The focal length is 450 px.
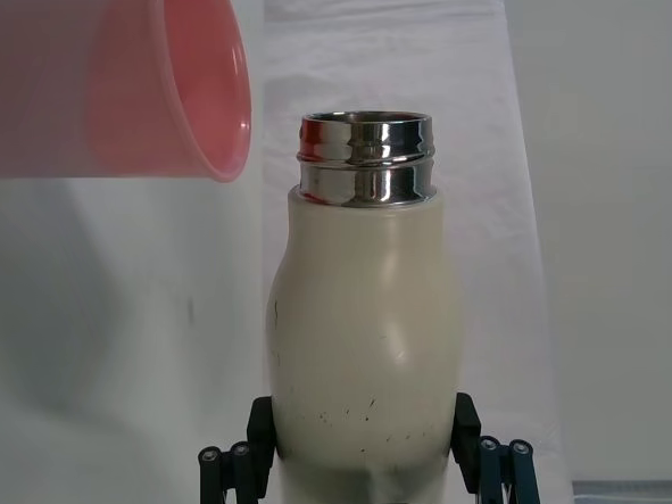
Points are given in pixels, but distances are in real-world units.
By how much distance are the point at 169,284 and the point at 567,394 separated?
626 millimetres

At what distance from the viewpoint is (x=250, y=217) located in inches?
17.80

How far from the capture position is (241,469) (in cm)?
14.1

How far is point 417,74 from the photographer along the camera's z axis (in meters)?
0.58

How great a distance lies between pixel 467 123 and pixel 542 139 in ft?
0.78

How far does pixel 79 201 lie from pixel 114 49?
4.36 inches

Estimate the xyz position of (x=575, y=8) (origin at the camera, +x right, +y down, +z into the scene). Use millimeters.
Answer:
(393, -399, 729)

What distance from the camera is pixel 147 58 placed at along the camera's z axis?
0.11 m

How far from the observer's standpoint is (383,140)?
0.11 m

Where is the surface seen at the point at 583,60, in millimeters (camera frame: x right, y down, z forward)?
(399, -308, 715)

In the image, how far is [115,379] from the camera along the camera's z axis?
212 mm

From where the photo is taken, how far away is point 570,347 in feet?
2.21

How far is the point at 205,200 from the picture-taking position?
340 millimetres

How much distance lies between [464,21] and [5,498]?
65.7cm

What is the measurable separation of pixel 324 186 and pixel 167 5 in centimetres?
8.2

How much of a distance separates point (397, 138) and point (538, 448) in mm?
455

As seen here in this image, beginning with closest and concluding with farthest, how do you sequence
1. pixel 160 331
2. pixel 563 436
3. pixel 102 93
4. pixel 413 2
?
pixel 102 93, pixel 160 331, pixel 563 436, pixel 413 2

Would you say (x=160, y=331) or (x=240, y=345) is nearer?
(x=160, y=331)

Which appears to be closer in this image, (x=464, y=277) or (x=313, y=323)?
(x=313, y=323)

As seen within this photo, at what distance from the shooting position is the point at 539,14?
0.74m

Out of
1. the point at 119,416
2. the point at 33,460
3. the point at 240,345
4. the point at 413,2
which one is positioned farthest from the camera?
the point at 413,2

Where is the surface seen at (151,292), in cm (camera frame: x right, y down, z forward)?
(-10.3, 2.3, 25.2)

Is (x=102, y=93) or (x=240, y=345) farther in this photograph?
(x=240, y=345)
